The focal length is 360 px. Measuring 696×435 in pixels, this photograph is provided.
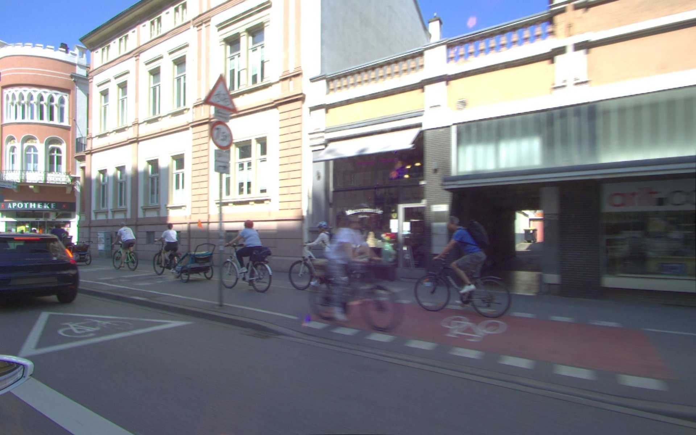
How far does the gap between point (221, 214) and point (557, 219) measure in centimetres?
1191

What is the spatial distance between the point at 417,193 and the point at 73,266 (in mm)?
12590

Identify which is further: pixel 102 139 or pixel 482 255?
pixel 102 139

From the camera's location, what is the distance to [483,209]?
1263 cm

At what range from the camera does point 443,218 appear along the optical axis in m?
9.58

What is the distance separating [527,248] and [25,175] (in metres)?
39.4

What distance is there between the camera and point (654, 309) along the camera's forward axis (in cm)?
691

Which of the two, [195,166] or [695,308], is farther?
[195,166]

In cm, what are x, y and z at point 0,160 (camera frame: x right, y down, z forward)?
(-2847, -498, 2910)

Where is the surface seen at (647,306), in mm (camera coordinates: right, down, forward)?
(6060, 1604, 7223)

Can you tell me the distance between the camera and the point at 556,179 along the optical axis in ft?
24.2

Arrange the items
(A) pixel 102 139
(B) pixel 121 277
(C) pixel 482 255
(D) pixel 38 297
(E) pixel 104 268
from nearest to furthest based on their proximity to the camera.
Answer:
(C) pixel 482 255 → (D) pixel 38 297 → (B) pixel 121 277 → (E) pixel 104 268 → (A) pixel 102 139

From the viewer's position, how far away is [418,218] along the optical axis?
64.5ft

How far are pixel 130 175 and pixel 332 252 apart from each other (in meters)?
16.7

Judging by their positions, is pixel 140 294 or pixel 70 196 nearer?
pixel 140 294

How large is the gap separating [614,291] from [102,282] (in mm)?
12918

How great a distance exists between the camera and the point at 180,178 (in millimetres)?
16494

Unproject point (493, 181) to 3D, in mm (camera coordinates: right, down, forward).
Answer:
(3272, -917, 8013)

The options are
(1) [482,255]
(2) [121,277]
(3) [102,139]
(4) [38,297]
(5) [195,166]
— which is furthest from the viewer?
(3) [102,139]

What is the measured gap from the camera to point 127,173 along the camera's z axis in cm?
1853

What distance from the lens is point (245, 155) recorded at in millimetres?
15017

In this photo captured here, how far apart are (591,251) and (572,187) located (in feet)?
4.68

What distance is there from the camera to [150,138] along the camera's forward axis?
1760cm
